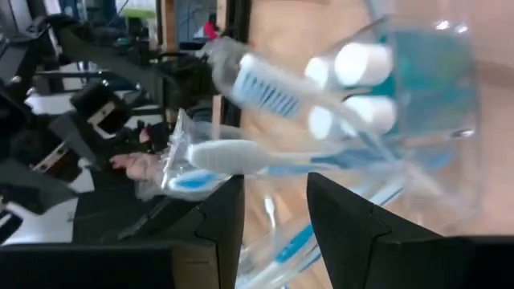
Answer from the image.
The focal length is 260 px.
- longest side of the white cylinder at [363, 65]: 3.0 centimetres.
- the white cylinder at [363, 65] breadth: 2.1 centimetres.
